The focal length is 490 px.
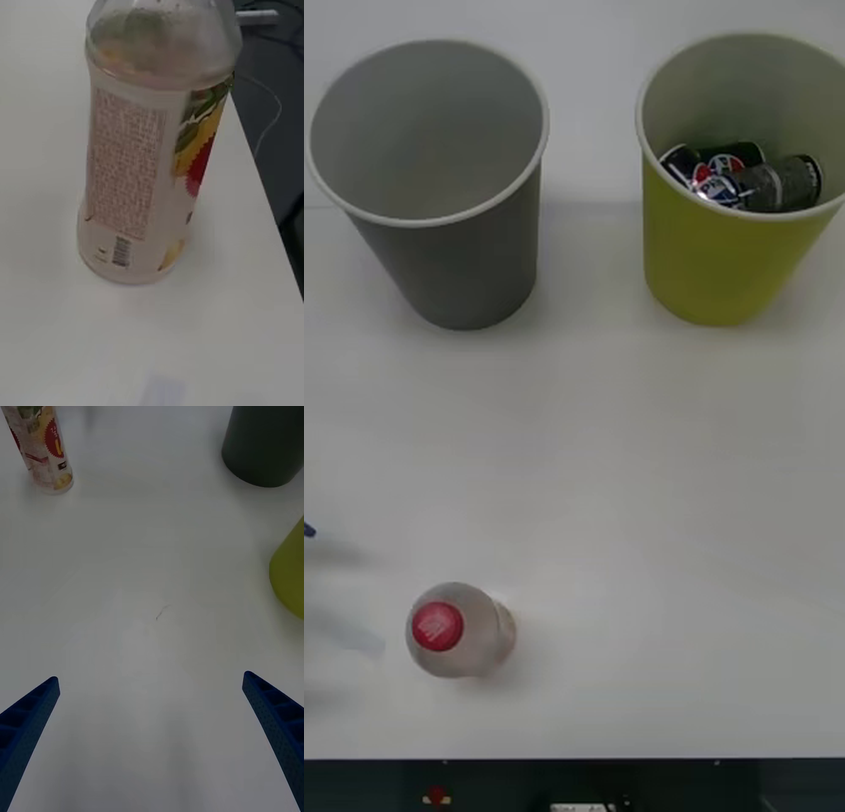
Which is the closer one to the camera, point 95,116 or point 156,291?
point 95,116

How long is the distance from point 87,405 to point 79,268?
0.265ft

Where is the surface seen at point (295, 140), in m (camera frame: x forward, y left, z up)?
(1.699, -0.497, 0.216)

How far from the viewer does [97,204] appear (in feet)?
0.84

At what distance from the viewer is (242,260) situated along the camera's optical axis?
318mm

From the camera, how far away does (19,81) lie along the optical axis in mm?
412

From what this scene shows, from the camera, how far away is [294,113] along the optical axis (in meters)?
1.80

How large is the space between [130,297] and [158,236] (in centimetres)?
4.8

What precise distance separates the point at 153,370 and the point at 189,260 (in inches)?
3.03

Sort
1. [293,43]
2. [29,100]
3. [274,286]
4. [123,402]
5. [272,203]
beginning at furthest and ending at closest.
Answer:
[293,43] > [272,203] > [29,100] > [274,286] > [123,402]

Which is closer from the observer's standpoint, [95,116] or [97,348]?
[95,116]

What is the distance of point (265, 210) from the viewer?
352 mm

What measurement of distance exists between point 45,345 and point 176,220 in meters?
0.10

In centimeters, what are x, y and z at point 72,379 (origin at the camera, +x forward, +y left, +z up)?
(25.2, 4.1, -9.0)

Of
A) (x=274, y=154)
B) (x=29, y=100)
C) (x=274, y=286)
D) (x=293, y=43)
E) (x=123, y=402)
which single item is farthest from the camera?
(x=293, y=43)

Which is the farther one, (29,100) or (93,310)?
(29,100)

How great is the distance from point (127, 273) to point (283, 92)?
1.75 m

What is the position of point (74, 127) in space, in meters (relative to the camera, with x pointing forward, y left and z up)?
(0.381, 0.062, 0.060)

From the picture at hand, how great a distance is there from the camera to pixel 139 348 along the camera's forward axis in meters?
0.27

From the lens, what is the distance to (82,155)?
362 millimetres

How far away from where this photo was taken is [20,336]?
0.863 ft

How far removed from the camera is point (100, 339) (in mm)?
268
